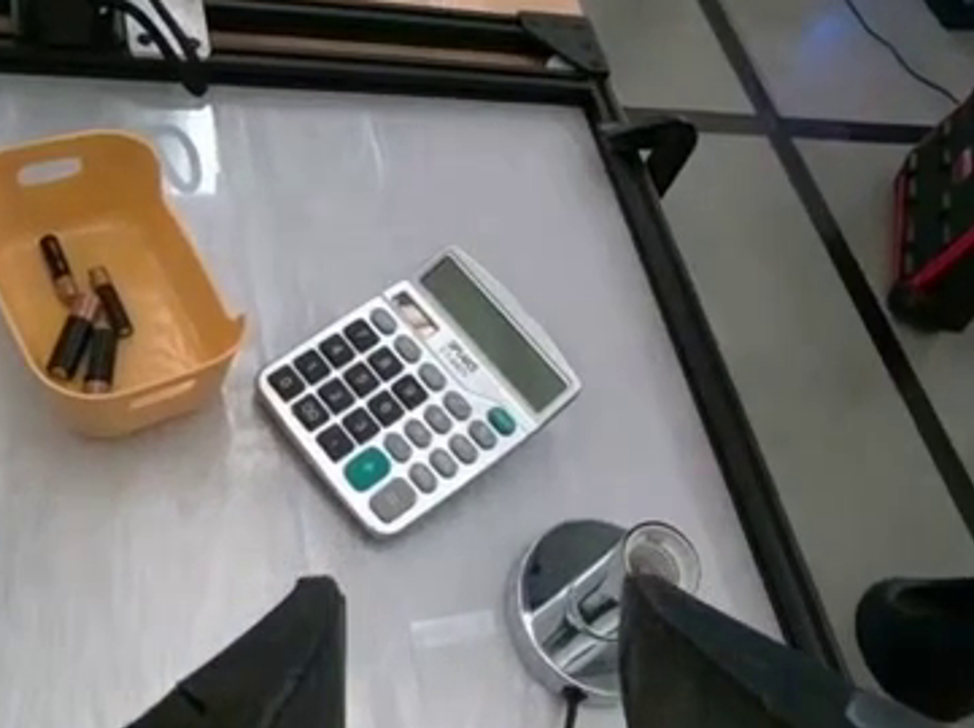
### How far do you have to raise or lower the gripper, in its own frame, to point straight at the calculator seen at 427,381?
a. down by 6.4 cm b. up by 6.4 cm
a. down by 6.4 cm

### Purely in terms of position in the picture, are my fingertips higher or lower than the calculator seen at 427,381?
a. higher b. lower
b. lower

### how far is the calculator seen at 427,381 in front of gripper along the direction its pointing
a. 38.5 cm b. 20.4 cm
a. 38.5 cm

